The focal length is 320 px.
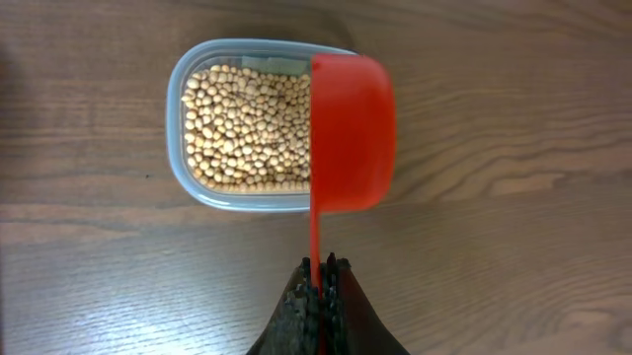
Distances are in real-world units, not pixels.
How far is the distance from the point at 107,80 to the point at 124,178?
8.1 centimetres

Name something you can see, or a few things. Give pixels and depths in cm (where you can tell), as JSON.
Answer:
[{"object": "red scoop", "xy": [353, 133], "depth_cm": 10.3}, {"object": "clear tub", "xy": [176, 148]}]

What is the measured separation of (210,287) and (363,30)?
0.29 meters

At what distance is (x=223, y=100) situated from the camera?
9.08 inches

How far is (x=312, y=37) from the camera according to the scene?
308 mm

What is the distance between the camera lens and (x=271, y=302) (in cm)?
29.3

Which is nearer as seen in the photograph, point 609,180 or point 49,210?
point 49,210

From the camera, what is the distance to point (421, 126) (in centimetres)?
34.3

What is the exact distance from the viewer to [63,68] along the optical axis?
0.25 metres

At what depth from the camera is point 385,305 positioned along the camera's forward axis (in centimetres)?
32.7

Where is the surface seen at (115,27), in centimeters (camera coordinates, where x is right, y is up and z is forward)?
(-16.2, 12.2, 25.9)

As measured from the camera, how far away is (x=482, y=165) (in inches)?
14.39

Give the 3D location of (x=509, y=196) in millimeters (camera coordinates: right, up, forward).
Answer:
(232, -25, 376)

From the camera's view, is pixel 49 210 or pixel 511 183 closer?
pixel 49 210

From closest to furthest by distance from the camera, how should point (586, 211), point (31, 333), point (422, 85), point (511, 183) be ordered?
point (31, 333) → point (422, 85) → point (511, 183) → point (586, 211)

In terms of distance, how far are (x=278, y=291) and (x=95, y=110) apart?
21.8 centimetres

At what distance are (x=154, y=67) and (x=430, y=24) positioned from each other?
0.28 m

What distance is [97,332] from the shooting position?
0.25 m
